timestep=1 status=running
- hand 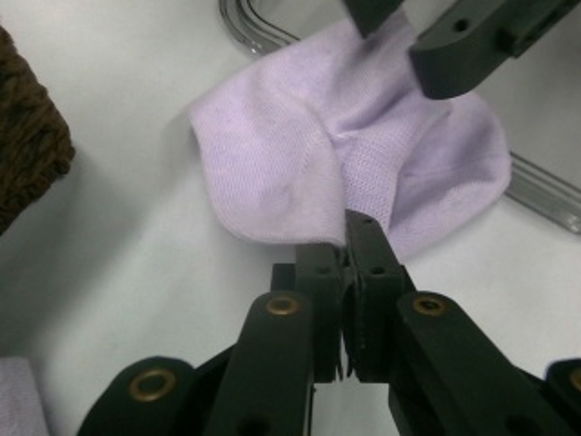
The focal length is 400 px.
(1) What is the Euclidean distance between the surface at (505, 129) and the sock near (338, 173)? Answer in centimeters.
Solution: 8.9
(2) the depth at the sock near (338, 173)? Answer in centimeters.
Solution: 10.2
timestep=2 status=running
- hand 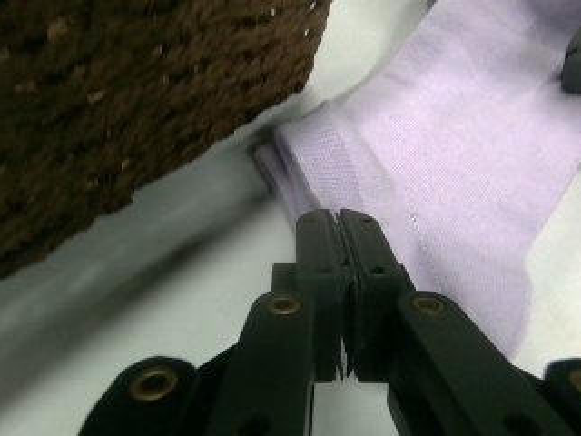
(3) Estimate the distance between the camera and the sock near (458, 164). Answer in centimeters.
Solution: 11.9
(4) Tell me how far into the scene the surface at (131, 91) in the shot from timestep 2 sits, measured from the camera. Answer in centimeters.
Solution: 9.3
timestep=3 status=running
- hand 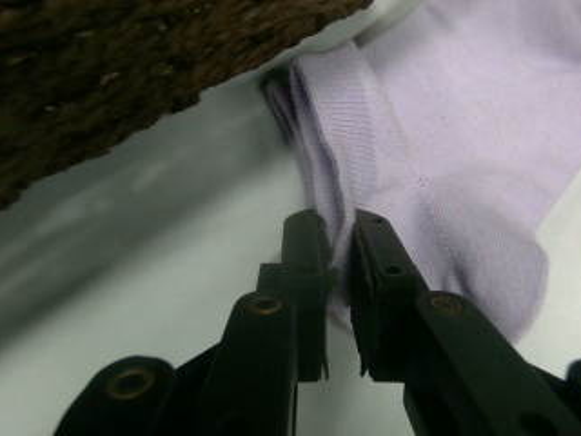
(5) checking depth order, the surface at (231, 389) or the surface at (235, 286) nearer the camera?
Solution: surface at (231, 389)
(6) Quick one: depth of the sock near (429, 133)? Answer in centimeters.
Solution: 11.7
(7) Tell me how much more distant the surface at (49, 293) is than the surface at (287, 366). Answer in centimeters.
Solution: 4.3
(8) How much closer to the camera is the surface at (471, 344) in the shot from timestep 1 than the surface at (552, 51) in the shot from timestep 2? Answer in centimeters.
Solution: 8.9
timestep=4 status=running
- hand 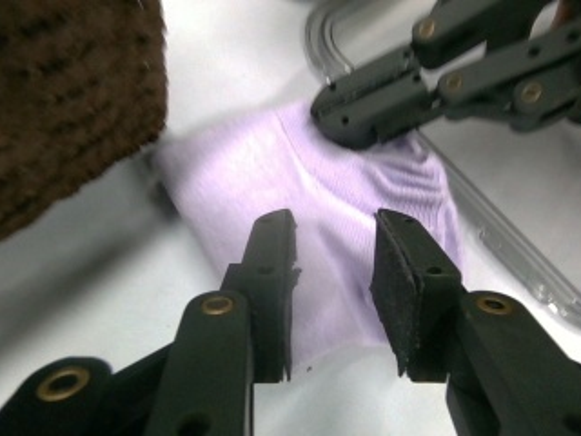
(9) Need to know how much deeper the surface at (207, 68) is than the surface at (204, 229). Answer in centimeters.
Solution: 4.7
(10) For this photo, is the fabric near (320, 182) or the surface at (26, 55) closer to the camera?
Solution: surface at (26, 55)
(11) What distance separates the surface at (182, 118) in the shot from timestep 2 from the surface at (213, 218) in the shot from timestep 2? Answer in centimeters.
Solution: 3.4
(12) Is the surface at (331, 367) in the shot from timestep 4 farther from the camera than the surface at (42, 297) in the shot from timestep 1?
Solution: yes
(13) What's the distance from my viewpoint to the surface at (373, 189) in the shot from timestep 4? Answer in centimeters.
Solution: 12.4
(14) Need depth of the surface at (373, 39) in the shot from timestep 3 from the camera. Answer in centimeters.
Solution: 13.0
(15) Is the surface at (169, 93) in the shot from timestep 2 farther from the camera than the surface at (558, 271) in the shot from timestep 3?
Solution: no
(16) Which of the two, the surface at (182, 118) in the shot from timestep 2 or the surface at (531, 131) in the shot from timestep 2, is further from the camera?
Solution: surface at (531, 131) in the shot from timestep 2
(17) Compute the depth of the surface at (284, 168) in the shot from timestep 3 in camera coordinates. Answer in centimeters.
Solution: 12.0
